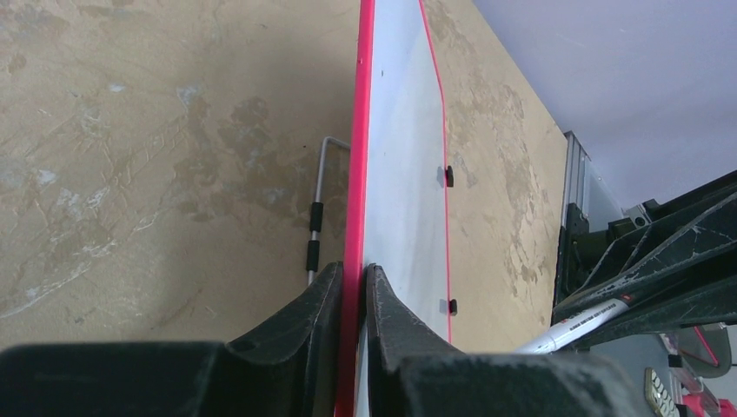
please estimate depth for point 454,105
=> approximately 545 mm
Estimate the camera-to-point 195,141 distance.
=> approximately 284 mm
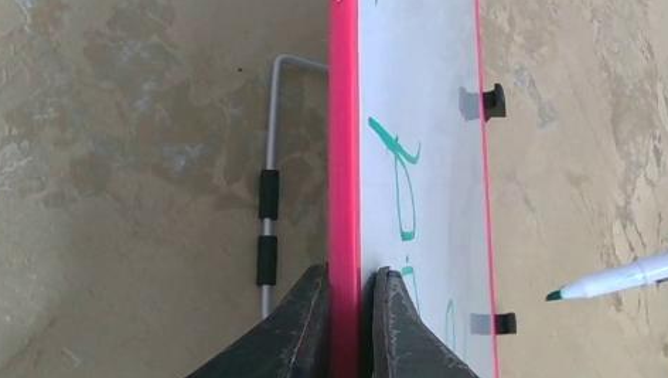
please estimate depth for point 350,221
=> approximately 131 mm
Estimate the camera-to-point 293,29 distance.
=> approximately 364 mm
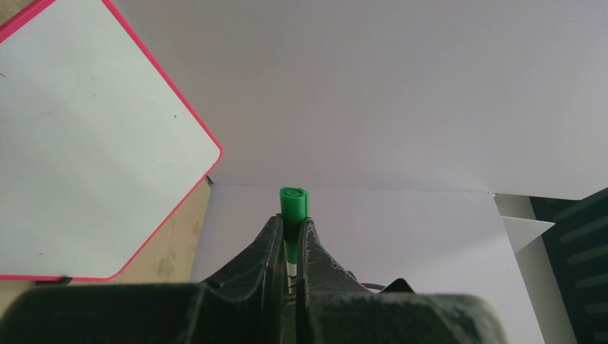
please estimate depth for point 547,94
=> approximately 604 mm
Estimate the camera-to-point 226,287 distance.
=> approximately 70 mm
